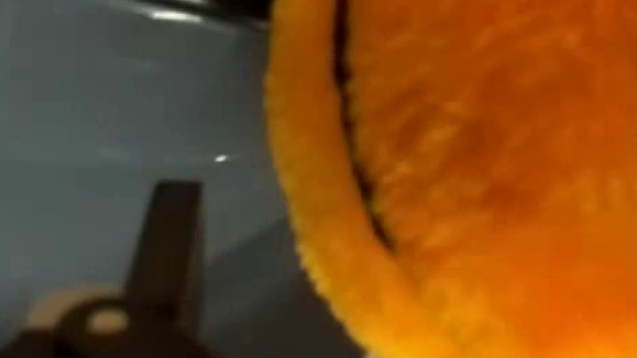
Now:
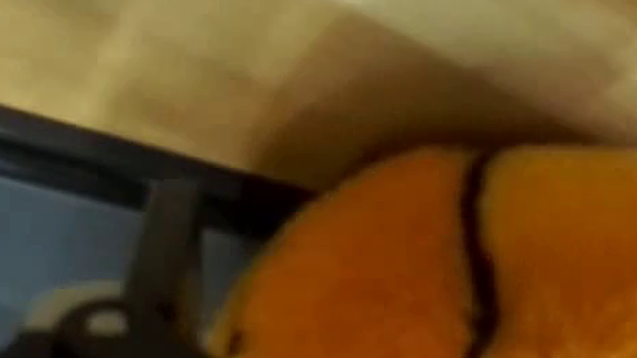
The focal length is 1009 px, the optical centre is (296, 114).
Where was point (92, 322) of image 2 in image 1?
on the gripper
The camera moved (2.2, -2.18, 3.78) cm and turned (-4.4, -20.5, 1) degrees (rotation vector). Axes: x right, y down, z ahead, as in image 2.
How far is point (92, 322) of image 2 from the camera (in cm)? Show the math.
Same point in image 1: it moves with the camera, so can't triangulate
Estimated depth: about 11.2 cm
